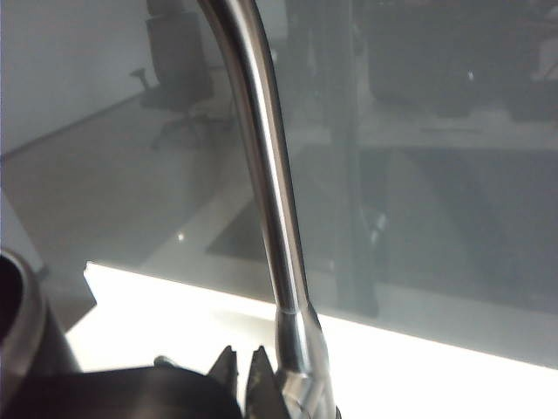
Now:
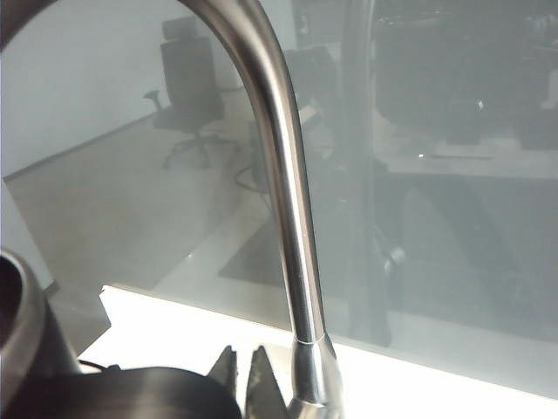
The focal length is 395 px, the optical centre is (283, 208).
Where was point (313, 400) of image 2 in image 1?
[297, 370]
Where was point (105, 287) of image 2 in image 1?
[89, 264]
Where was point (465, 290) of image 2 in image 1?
[451, 257]
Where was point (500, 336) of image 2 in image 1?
[487, 303]
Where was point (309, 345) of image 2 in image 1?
[293, 314]
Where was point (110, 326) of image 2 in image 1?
[95, 304]
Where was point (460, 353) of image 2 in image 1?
[447, 321]
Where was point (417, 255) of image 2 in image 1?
[402, 222]
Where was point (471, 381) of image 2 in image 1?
[457, 350]
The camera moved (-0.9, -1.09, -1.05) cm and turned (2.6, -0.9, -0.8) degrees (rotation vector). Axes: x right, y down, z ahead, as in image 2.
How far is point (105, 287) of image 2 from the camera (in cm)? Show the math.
In image 1: (89, 264)
Lens distortion: small
With the camera's turn undone = (89, 264) rotated by (-2.6, 0.9, 0.8) degrees = (94, 279)
Shift in x = 94 - 105 = -11 px
Pixels from centre = 94 - 283 = -189 px
Depth = (focal length * move right - pixels from centre * move ahead) / shift = (395 * (-0.9) - (-189) * (-1.05)) / (-11) = (-355.5 - 198.45) / (-11) = -553.95 / (-11) = 50.4 cm
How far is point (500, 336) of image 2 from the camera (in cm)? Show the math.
In image 1: (487, 303)
Lens distortion: small
With the camera's turn undone = (487, 303) rotated by (-2.6, 0.9, 0.8) degrees = (496, 326)
Shift in y = 326 - 336 = -10 px
Pixels from centre = 326 - 208 = 118 px
Depth = (focal length * move down - pixels from centre * move ahead) / shift = (395 * (-1.09) - 118 * (-1.05)) / (-10) = (-430.55 - (-123.9)) / (-10) = -306.65 / (-10) = 30.7 cm
